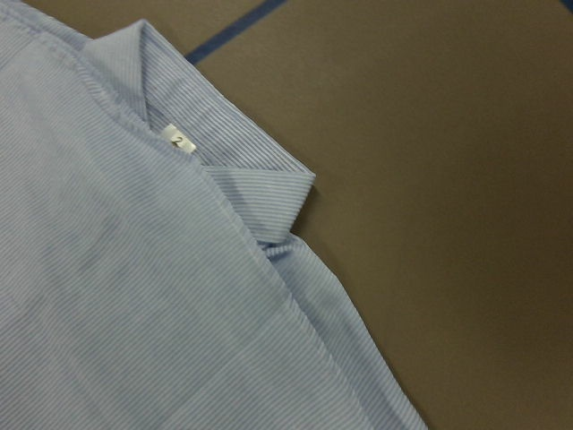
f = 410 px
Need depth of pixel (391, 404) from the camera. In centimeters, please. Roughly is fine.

23 cm

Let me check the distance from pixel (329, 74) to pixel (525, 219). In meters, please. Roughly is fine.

0.15 m

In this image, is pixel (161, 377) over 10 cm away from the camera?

yep

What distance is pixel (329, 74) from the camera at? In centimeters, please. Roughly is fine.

27 cm

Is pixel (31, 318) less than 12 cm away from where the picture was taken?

nope

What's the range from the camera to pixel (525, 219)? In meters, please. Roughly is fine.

0.24 m

